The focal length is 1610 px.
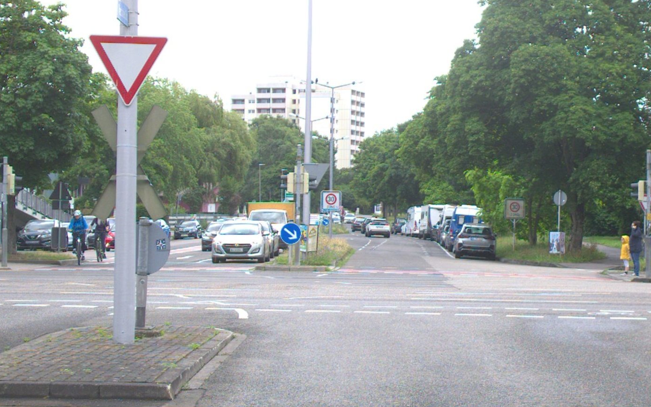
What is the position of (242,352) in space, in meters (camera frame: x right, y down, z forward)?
(-0.88, 1.57, 17.05)

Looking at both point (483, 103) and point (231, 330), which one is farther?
point (483, 103)

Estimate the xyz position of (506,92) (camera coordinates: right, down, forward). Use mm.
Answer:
(7488, -4559, 66381)

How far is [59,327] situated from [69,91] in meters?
34.1

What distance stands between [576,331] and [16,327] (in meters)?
6.85

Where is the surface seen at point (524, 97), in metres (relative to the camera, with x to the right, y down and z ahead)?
(8.05, -4.25, 65.05)

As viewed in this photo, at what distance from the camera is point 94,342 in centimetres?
1727

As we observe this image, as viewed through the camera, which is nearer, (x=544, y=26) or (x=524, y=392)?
(x=524, y=392)

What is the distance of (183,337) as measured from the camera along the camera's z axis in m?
18.1

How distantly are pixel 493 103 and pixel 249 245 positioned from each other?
19.6 meters

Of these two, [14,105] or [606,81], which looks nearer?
[14,105]

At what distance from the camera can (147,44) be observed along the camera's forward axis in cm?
1694

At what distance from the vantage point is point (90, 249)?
52.0m

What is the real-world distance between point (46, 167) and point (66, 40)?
4225 millimetres

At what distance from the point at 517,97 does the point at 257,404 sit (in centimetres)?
5363

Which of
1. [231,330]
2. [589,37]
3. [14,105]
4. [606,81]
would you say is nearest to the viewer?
[231,330]

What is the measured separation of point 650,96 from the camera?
64563 mm

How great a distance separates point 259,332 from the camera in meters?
19.3

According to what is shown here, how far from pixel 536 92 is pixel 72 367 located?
51480 mm

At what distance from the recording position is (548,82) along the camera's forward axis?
64.4 m

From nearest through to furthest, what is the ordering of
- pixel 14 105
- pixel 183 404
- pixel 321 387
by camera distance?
pixel 183 404 < pixel 321 387 < pixel 14 105

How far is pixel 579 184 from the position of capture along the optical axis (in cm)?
6874

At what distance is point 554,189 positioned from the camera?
68.0 meters
